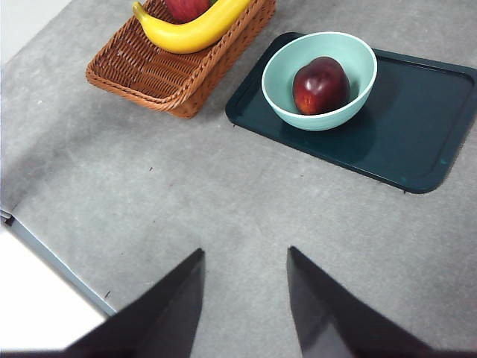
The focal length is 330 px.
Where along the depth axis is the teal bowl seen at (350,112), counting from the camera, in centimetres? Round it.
About 34 centimetres
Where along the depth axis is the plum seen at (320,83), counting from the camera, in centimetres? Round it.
About 35 centimetres
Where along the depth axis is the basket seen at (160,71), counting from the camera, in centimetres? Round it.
About 52 centimetres
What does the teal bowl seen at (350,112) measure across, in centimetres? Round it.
About 12 centimetres
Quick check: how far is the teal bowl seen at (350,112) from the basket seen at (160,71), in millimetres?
About 315 millimetres
